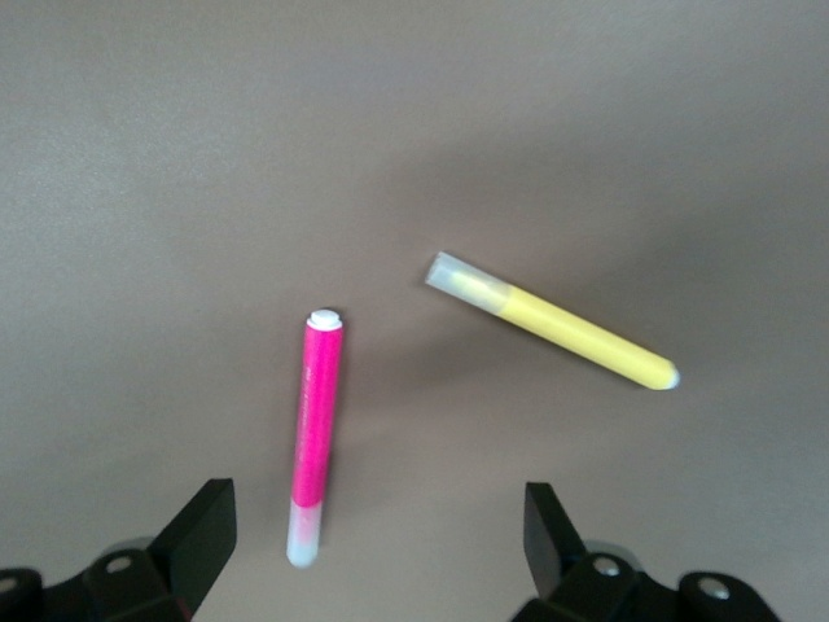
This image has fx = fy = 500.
Which way would a fan aimed from the magenta pen at (x=324, y=327) at the yellow pen at (x=454, y=275) push the air, left or right as seen by the camera?
Right.
If the yellow pen at (x=454, y=275) stays put and the magenta pen at (x=324, y=327) is nudged so they separate, which way is the magenta pen at (x=324, y=327) nudged, left or right, as the camera sees it?
Left.
